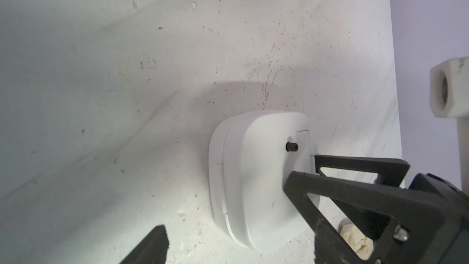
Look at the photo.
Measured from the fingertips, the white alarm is 0.036 meters away.
